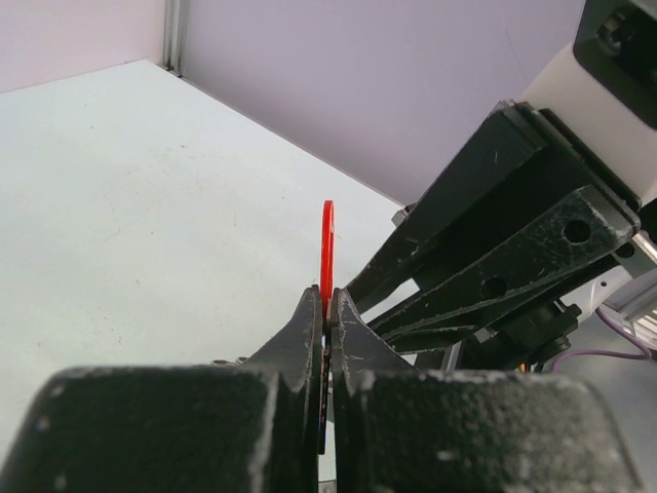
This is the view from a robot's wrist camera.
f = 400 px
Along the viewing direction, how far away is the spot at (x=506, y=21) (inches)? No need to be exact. 23
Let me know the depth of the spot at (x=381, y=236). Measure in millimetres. 663
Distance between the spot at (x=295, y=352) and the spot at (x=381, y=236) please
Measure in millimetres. 584
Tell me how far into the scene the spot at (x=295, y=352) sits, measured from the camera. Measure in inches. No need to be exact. 3
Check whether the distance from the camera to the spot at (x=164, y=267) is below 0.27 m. no
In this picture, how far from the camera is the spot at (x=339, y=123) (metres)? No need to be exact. 0.79
